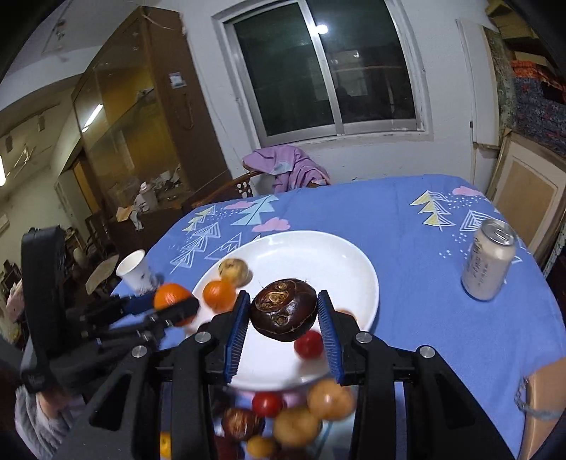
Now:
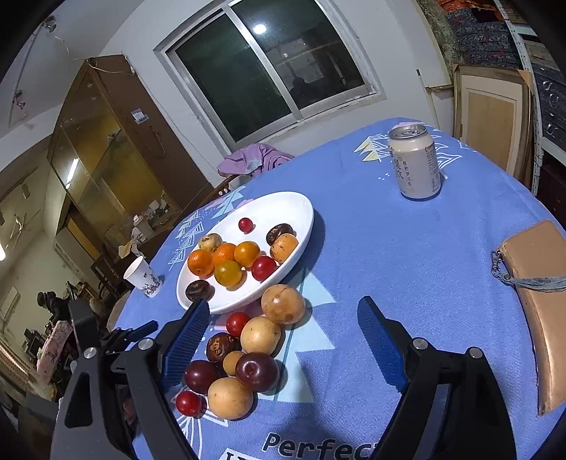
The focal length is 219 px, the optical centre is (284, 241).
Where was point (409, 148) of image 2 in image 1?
[495, 254]
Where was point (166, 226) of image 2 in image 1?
[173, 203]
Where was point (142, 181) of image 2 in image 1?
[160, 149]
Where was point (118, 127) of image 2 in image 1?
[151, 85]
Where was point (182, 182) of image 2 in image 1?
[201, 161]
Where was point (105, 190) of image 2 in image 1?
[121, 145]
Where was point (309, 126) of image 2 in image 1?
[348, 144]
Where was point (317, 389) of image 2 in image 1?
out of view
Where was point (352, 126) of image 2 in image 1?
[391, 157]
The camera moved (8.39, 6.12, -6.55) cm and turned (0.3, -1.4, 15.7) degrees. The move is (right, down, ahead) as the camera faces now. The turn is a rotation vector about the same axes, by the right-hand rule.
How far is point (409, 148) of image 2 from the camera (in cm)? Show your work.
In image 1: (495, 254)
Lens distortion: too large to triangulate
Estimated depth: about 20.9 cm
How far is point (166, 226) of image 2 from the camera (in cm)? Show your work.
In image 1: (173, 203)
Lens distortion: too large to triangulate
Estimated depth: about 120.8 cm
